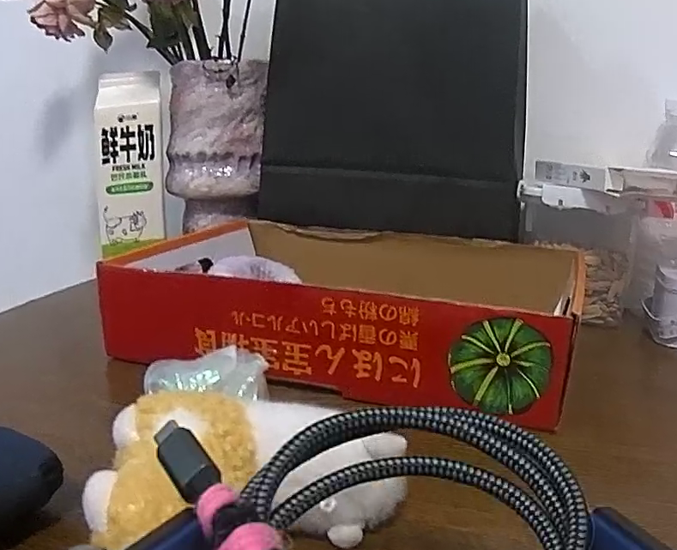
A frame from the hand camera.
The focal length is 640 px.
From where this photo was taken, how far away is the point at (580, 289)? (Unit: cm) I'd say 38.9 cm.
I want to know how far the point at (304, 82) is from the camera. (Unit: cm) Maybe 61.5 cm.
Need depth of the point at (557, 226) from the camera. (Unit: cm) About 56.0 cm from the camera.
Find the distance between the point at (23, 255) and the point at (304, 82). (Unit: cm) approx 60.7 cm
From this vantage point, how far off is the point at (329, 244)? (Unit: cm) About 61.5 cm.
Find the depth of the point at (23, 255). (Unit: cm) Estimated at 95.8 cm.
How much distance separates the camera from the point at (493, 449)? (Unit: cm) It's roughly 15.1 cm from the lens.
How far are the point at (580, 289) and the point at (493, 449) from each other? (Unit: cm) Somewhere around 26.7 cm.
